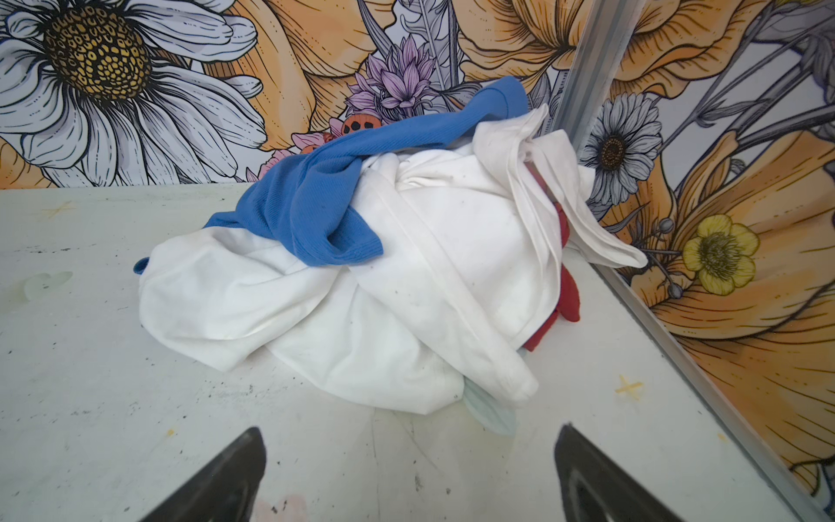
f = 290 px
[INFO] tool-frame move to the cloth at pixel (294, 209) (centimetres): left by 6.9, up by 4.0, forward by 11.5
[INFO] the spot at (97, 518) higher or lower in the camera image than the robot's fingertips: lower
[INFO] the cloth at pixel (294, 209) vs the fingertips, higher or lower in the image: higher
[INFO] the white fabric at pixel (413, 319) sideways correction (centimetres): right by 0.4
